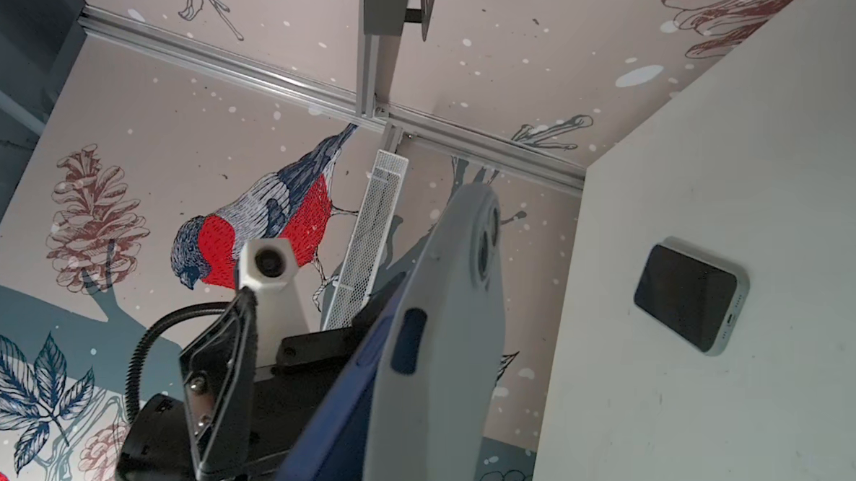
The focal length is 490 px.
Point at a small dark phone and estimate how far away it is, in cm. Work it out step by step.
Location: (688, 298)
Endpoints: (674, 332), (706, 254)
Span in the image = sqrt((706 - 674)^2 + (332 - 254)^2) = 84 px
True span ≈ 7.8 cm
Depth = focal length * true span / span in the image = 490 * 7.8 / 84 = 45.5 cm
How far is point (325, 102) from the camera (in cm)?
88.7
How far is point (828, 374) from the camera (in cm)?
33.0
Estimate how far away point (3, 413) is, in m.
0.751
